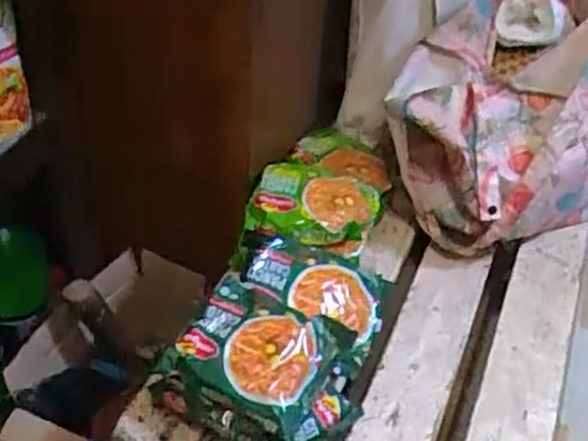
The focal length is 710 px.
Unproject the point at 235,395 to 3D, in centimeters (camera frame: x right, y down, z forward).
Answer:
(-4.8, 14.4, 59.0)

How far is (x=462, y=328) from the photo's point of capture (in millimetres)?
768

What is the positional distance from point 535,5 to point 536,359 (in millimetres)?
396

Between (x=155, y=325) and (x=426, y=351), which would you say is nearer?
(x=426, y=351)

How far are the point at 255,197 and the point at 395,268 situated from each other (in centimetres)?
20.2

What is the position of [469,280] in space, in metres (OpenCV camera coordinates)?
(0.197, 0.067, 0.812)

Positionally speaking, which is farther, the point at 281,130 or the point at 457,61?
the point at 281,130

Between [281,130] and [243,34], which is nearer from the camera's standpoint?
[243,34]

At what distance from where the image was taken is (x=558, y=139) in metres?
0.74

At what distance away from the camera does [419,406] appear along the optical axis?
689 millimetres

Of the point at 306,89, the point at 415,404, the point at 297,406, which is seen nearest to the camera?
the point at 297,406

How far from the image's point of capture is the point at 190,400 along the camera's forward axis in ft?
2.04

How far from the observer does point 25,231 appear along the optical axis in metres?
0.81

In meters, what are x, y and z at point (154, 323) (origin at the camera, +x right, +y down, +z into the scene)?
(-0.194, 0.143, 0.981)

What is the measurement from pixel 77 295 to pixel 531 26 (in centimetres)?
59.9

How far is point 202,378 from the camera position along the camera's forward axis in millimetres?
601

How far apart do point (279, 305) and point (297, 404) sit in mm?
100

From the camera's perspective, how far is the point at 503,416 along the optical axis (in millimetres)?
690

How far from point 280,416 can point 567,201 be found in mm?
421

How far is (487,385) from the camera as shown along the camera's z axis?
0.72m

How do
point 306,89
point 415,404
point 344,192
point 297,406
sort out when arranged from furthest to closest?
1. point 306,89
2. point 344,192
3. point 415,404
4. point 297,406

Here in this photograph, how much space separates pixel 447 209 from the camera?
81.9 centimetres

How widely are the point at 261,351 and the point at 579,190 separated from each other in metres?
0.42
